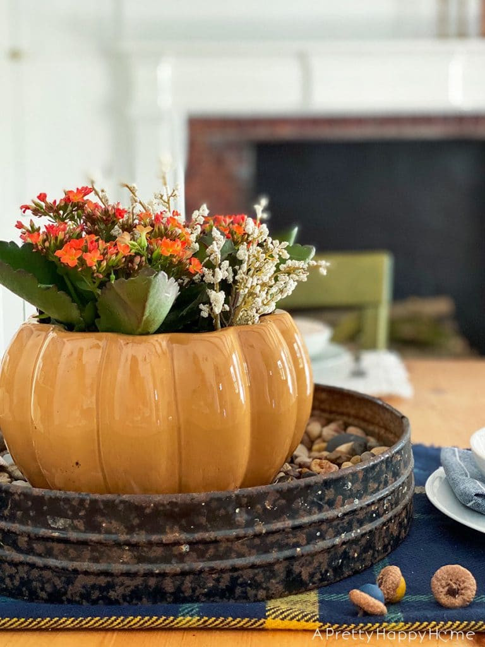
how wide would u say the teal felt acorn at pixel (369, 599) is 0.023 m.
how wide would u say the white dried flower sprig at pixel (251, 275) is 0.079 m.
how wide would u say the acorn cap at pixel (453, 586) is 0.030 m.
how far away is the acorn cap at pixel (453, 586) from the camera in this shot 0.758 m.
